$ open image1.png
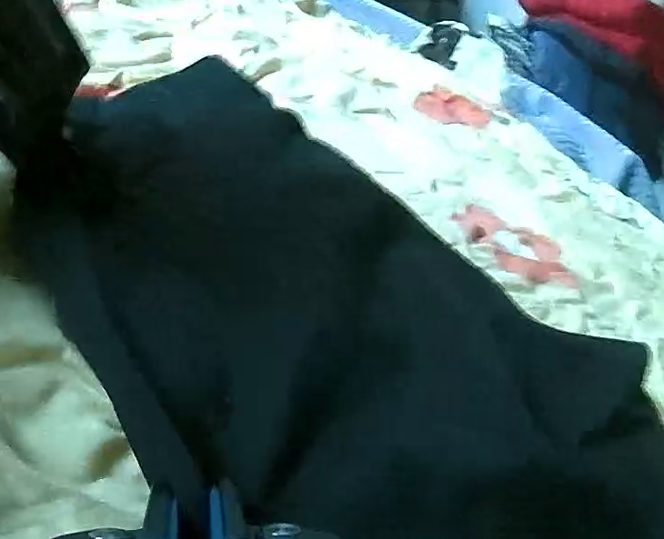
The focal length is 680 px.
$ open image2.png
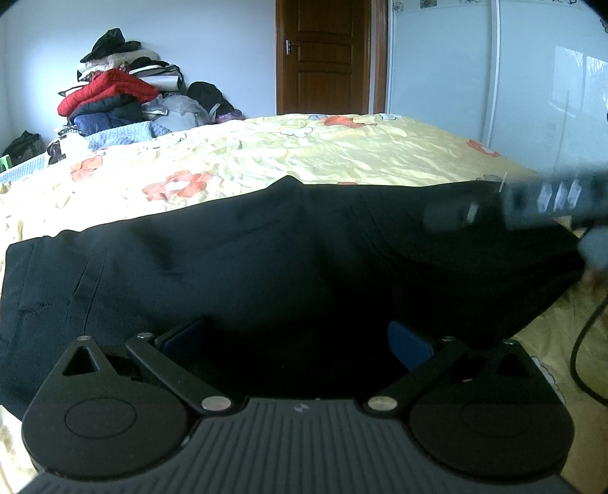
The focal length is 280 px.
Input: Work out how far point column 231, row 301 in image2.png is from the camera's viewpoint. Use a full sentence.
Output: The depth at point column 231, row 301 in image2.png is 14.5 centimetres.
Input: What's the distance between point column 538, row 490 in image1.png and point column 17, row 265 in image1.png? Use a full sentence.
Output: The segment joining point column 538, row 490 in image1.png and point column 17, row 265 in image1.png has a length of 17.7 centimetres.
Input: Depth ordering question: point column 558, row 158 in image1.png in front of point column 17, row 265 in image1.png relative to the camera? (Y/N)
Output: N
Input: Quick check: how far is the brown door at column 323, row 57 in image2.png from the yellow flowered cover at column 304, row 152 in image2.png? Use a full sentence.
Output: The brown door at column 323, row 57 in image2.png and the yellow flowered cover at column 304, row 152 in image2.png are 235.9 centimetres apart.
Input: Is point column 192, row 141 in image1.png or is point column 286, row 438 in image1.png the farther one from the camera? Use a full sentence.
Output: Of point column 192, row 141 in image1.png and point column 286, row 438 in image1.png, the camera is farther from point column 192, row 141 in image1.png.
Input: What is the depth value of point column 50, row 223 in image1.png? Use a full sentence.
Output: Point column 50, row 223 in image1.png appears at a camera distance of 22.4 centimetres.
